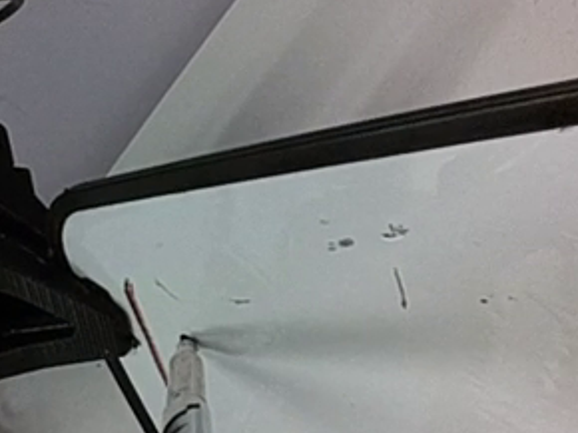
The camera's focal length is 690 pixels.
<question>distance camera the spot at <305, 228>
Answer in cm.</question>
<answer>around 12.8cm</answer>
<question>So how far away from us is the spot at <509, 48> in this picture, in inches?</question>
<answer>around 14.2in</answer>
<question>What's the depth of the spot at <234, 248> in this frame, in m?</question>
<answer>around 0.141m</answer>
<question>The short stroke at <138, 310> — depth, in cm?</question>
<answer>around 17.2cm</answer>
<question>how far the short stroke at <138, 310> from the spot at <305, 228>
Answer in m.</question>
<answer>around 0.064m</answer>
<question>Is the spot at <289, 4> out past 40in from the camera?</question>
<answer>no</answer>
